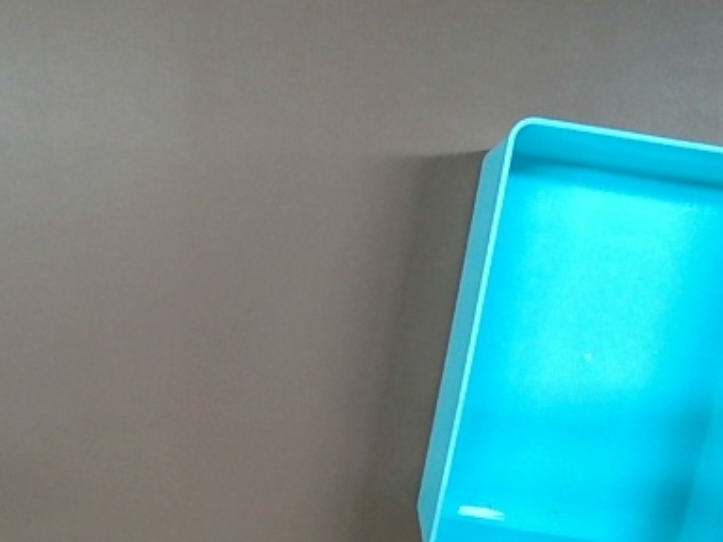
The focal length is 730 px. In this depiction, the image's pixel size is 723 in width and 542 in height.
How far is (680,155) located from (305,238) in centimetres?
26.4

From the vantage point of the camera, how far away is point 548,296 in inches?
23.22

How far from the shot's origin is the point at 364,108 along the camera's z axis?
0.569 meters

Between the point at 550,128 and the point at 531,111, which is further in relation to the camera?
the point at 531,111

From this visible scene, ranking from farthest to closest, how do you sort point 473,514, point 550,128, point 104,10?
point 473,514, point 104,10, point 550,128

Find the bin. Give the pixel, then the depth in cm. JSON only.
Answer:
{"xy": [646, 371], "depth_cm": 60.0}

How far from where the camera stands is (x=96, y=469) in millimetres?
571

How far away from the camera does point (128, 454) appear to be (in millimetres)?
572

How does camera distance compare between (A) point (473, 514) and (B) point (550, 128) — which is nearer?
(B) point (550, 128)

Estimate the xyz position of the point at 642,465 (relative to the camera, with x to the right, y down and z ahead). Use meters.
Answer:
(0.228, 0.159, 0.606)

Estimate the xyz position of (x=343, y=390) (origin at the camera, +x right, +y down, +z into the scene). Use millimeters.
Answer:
(-15, 96, 583)

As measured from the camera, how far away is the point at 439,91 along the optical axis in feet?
1.881

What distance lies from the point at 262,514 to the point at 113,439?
138mm

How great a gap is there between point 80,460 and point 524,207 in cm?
40.9

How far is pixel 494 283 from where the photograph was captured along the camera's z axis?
1.922 feet

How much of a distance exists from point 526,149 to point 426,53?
0.344ft

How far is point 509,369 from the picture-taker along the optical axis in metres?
0.592

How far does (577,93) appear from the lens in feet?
1.910
